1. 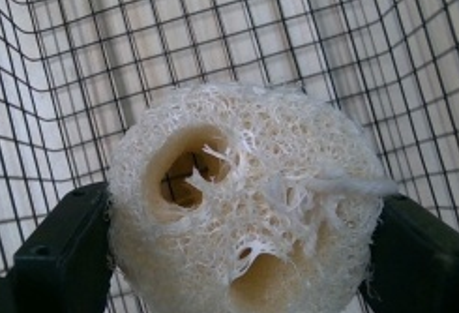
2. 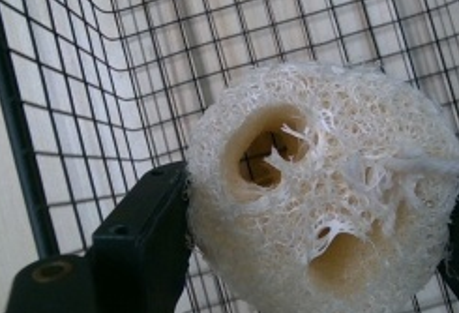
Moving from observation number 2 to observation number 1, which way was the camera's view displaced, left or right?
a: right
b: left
a
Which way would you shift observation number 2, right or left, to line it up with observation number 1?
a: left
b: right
a
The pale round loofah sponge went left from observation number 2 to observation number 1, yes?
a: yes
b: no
a
